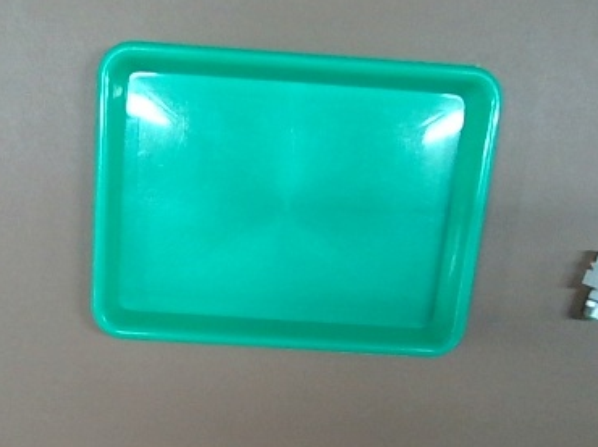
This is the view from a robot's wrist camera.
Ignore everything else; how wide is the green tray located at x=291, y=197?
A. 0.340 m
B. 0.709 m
A.
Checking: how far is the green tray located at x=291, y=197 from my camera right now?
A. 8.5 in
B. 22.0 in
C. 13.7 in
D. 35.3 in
B.
